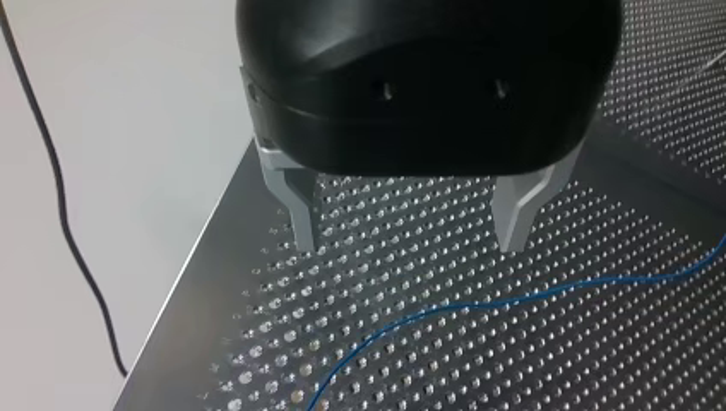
How far is the spot at pixel (223, 211) from me, looking through this camera in cm? Round it.
Roughly 43 centimeters.
I'd like the distance from the camera to the spot at pixel (492, 182). Answer in cm. Round it.
I'd say 55 centimeters.
Which one is more distant from the lens: the spot at pixel (2, 233) or the spot at pixel (336, 226)?
It's the spot at pixel (336, 226).
